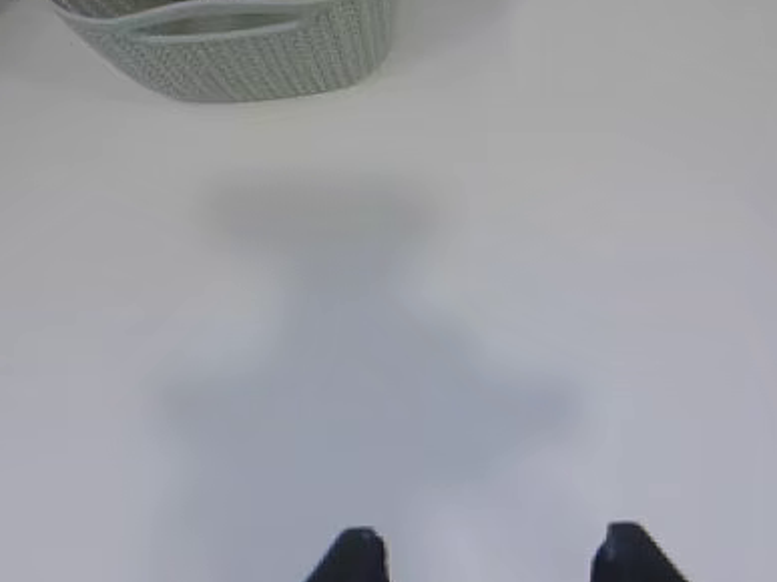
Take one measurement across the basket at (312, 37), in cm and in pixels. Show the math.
True size ~ 13.8 cm
Opposite edges: (53, 4), (392, 4)
Size in the image = 392 - 53 = 339 px
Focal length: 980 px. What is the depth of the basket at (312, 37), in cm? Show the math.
Depth = focal length * true size / size in the image = 980 * 13.8 / 339 = 39.9 cm
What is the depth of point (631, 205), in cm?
45.7
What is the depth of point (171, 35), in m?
0.403
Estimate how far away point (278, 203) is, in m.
0.467
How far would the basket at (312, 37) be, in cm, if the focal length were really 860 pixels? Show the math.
Depth = focal length * true size / size in the image = 860 * 13.8 / 339 = 35.0 cm
